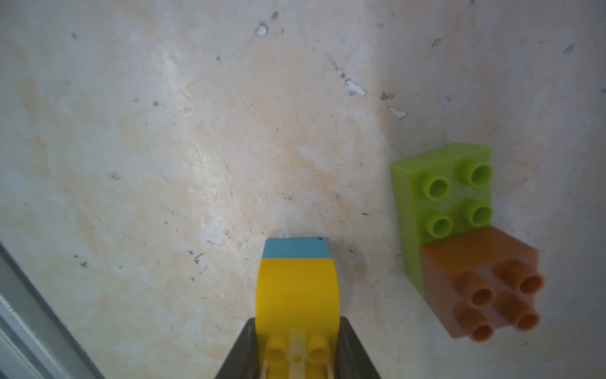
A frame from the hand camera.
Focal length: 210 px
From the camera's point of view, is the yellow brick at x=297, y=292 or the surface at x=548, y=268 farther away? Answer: The surface at x=548, y=268 is further.
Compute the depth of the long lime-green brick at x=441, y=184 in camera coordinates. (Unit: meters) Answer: Estimated at 0.084 m.
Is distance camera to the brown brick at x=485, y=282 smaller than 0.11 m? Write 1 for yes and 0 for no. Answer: 1
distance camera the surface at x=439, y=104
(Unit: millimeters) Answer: About 91 mm.
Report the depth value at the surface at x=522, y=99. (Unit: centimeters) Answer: I'd say 9.2 cm.
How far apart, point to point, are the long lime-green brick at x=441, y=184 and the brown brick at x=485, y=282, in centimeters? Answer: They're about 3.5 cm apart.
